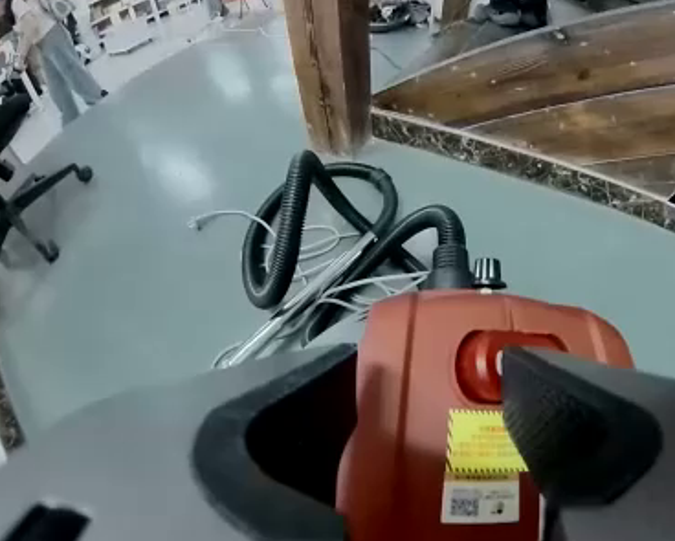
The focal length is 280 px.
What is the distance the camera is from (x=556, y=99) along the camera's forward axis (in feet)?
1.434

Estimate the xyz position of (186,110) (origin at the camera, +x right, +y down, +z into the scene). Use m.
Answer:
(-0.772, -0.709, 1.199)

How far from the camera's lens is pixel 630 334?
403 mm

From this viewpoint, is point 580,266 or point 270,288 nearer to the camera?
point 270,288

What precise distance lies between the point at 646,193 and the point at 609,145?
0.699 ft

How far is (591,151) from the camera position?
47.6 centimetres

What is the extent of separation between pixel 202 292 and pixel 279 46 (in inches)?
67.60

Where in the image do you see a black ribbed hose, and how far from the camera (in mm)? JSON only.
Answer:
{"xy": [442, 233], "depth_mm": 338}

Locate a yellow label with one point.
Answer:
[485, 446]

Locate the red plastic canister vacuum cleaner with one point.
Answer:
(411, 488)

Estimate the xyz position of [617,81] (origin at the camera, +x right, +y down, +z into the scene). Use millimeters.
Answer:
(594, -412, 306)

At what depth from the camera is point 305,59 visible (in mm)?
595

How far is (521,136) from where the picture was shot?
0.574 meters

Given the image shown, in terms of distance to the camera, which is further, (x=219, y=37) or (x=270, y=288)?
(x=219, y=37)

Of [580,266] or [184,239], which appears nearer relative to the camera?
[580,266]

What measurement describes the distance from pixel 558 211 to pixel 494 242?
0.251 meters

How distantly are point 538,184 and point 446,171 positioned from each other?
296mm

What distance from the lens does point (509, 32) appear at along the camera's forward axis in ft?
2.244

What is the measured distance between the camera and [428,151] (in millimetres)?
795

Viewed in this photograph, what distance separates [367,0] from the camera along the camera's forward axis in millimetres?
476
